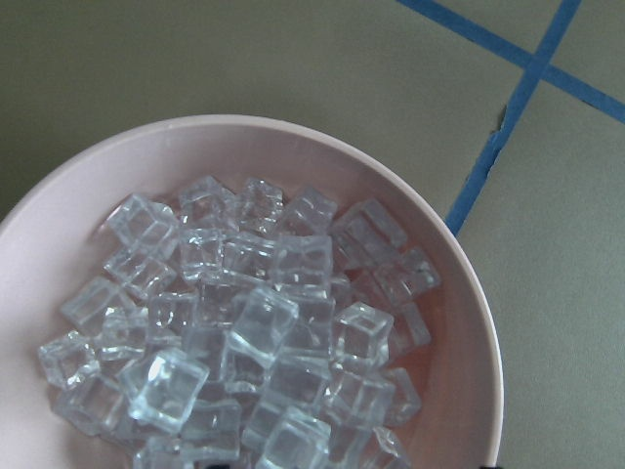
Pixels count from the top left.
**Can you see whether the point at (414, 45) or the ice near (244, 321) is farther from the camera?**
The point at (414, 45) is further.

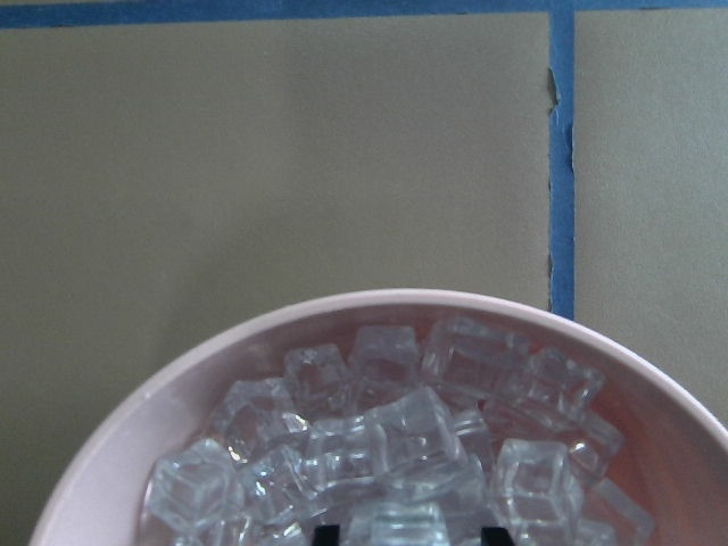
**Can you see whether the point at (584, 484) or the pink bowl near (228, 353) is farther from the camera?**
The point at (584, 484) is further.

